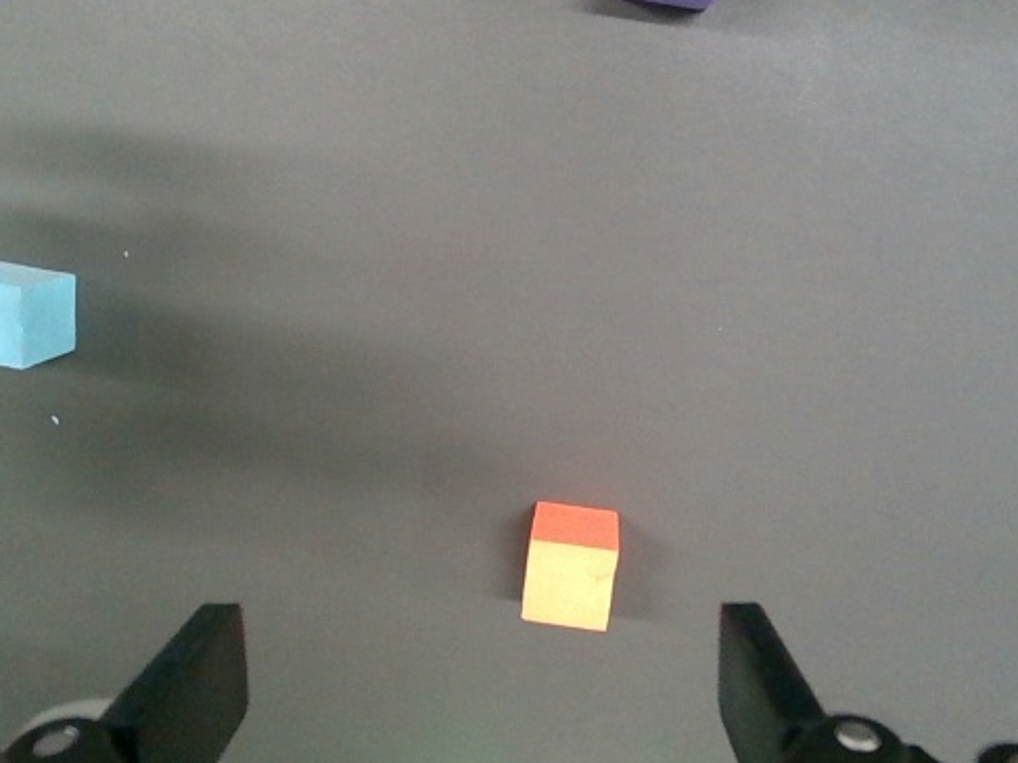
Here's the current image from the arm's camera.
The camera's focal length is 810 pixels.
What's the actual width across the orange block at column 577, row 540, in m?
~0.058 meters

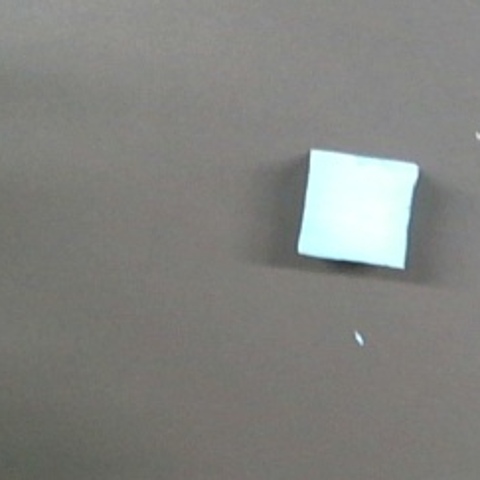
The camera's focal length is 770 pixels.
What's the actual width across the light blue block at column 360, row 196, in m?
~0.063 meters

